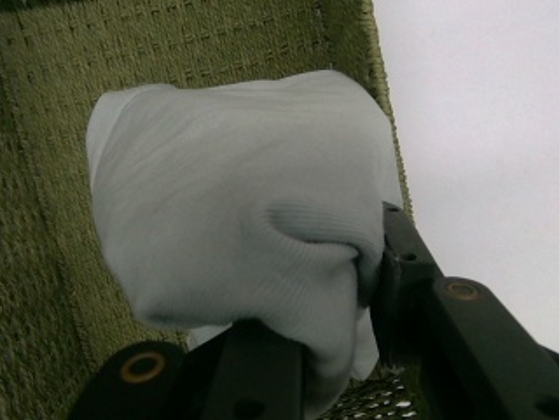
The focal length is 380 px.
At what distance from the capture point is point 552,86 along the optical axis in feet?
1.001

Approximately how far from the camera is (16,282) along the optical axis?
0.849 ft

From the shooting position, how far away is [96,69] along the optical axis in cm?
29.8

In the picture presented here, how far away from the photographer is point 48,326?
278 mm

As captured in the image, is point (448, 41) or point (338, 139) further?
point (448, 41)

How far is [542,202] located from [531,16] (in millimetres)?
157

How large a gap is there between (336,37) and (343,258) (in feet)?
0.790

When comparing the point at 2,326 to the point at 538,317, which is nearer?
the point at 2,326

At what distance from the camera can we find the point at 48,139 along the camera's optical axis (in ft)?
0.993

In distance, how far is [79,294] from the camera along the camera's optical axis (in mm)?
311

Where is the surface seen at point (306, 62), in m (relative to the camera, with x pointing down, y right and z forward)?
(-0.117, 0.022, 0.298)

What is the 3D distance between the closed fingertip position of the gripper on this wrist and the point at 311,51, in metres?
0.228

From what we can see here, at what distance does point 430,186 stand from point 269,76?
161 millimetres

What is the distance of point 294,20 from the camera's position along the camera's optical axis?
0.969 feet

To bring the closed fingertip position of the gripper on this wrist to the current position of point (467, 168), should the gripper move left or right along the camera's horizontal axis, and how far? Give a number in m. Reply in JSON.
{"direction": "right", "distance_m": 0.143}

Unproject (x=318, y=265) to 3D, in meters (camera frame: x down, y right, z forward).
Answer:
(0.010, 0.008, 0.071)

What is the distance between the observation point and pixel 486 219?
31.6 cm

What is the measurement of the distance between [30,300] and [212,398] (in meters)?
0.268

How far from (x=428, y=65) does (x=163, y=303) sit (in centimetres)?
30.4

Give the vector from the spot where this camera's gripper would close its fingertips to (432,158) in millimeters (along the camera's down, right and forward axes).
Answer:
(-51, 111, 200)

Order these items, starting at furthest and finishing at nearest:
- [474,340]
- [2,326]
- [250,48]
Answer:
[250,48] > [2,326] > [474,340]

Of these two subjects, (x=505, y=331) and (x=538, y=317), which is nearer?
(x=505, y=331)

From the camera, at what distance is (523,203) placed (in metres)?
0.315

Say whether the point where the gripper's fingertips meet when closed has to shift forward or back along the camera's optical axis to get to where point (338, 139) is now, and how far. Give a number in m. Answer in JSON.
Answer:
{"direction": "back", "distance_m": 0.029}

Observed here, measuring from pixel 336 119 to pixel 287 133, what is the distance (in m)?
0.013

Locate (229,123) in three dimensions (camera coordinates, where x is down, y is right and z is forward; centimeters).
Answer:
(-2.0, -1.1, 8.9)

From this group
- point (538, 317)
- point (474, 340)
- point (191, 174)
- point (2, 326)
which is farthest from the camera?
point (538, 317)
